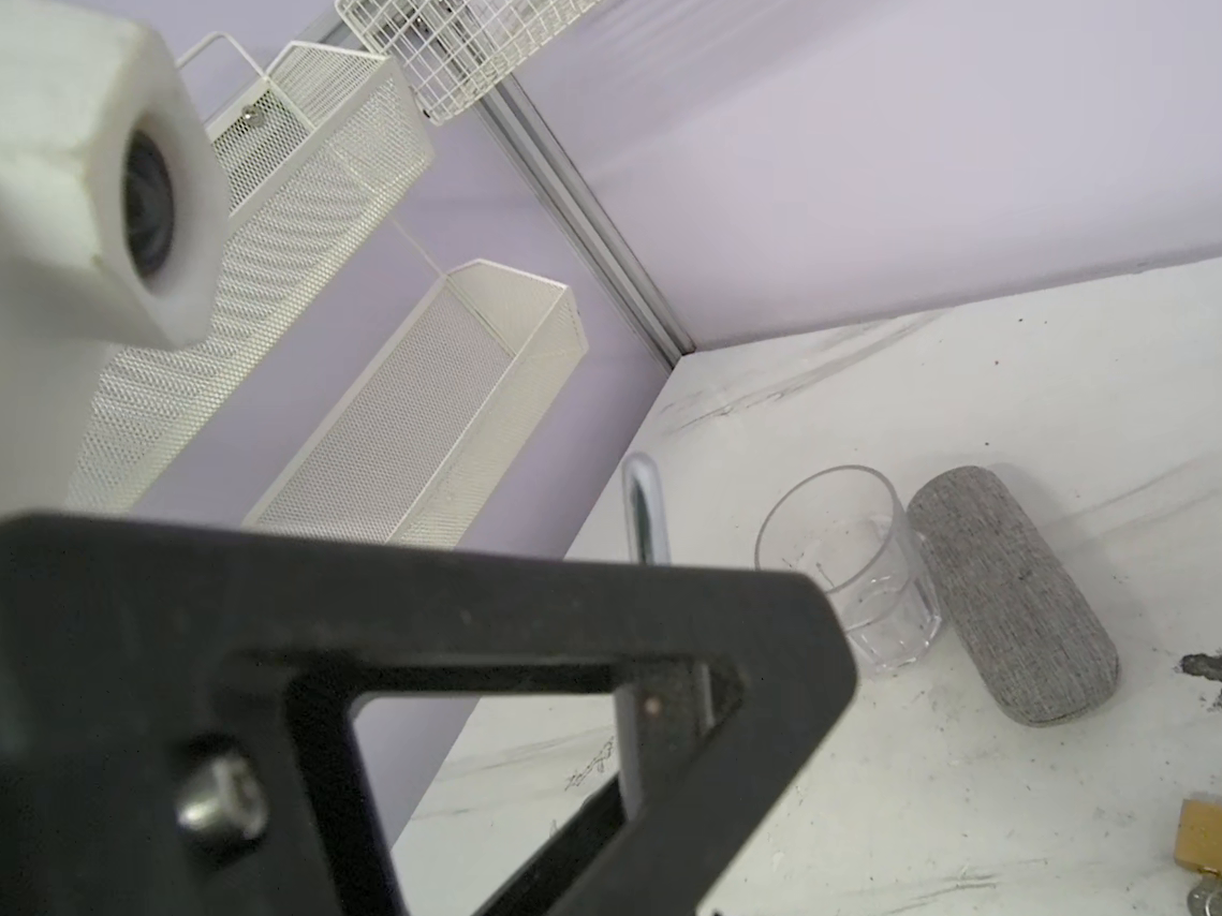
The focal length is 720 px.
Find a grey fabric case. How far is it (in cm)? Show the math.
Location: (1043, 654)
Opposite edges: (955, 628), (1060, 564)
Apparent size = sqrt((1060 - 955)^2 + (628 - 564)^2) = 123 px
Actual size: about 5.8 cm
Depth = focal length * actual size / apparent size = 720 * 5.8 / 123 = 34.0 cm
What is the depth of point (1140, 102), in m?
0.433
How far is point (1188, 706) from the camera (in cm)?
32.1
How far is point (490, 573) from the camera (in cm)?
7.2
